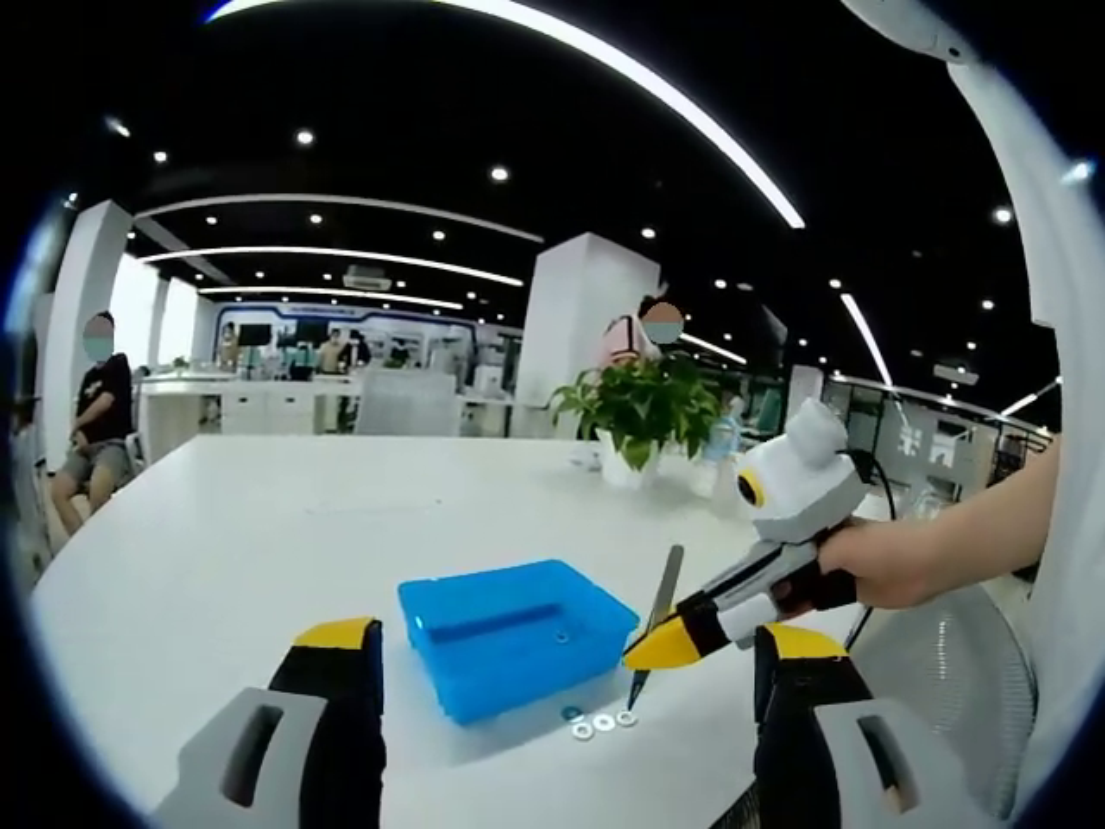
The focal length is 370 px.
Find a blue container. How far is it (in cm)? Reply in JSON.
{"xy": [508, 638], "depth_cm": 29.4}
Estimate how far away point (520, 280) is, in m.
4.668
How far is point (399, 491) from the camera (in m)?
0.610
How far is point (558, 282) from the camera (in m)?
3.307
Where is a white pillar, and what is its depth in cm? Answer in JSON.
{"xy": [589, 280], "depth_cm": 307.7}
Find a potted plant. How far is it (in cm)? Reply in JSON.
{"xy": [646, 405], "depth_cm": 72.0}
